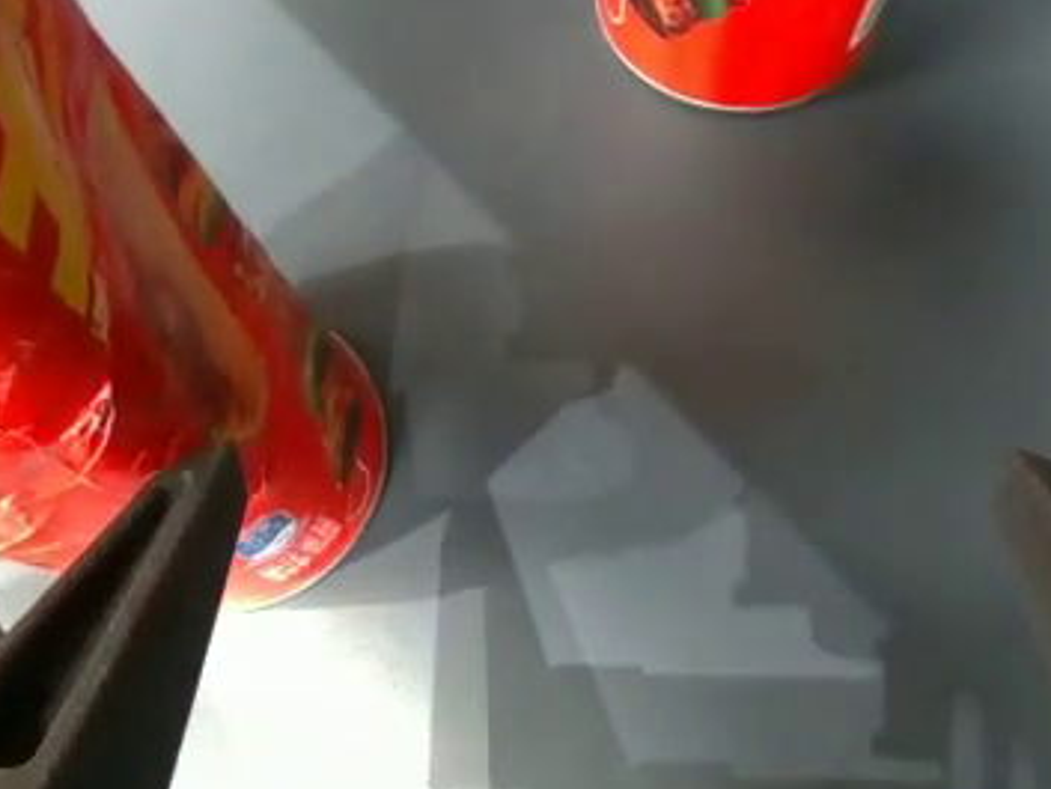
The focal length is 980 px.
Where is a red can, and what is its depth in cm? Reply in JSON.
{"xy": [742, 40], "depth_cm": 21.7}
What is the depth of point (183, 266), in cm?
12.8
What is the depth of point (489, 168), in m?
0.25
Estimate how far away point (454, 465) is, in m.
0.22
